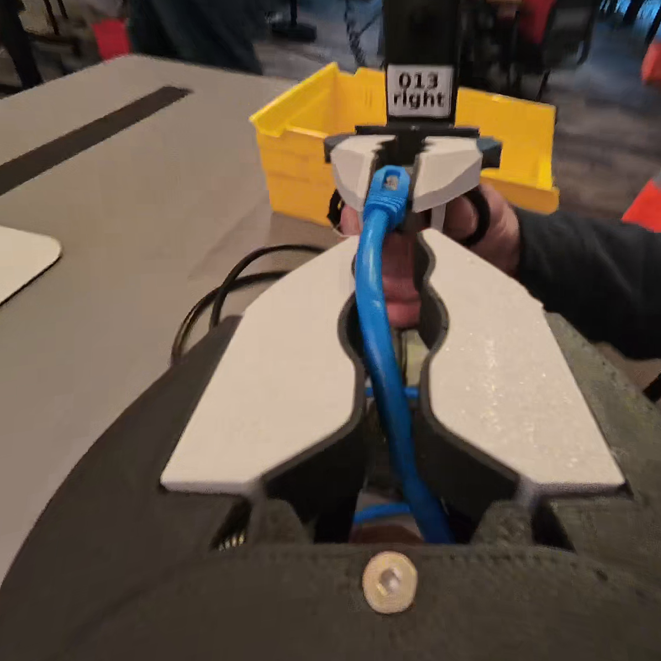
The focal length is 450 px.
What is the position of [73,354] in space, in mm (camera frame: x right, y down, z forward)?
(-175, 12, 347)

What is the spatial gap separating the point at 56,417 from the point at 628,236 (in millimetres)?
411

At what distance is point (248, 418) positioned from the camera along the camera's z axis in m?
0.077

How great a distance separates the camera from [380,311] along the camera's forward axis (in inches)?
4.00

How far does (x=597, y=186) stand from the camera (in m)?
1.989

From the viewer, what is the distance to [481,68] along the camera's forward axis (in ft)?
8.583

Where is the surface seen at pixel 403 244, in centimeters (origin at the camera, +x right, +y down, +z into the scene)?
(4.1, -4.8, 23.1)

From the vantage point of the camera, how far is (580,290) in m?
0.303

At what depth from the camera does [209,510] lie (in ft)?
0.218

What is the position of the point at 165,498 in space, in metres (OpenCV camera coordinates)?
(-0.022, 0.022, 0.069)

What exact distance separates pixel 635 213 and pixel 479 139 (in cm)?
134.8

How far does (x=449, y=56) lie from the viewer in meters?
0.231

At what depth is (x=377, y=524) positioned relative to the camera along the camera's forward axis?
0.266 m

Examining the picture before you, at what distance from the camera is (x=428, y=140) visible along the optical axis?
20.5 cm
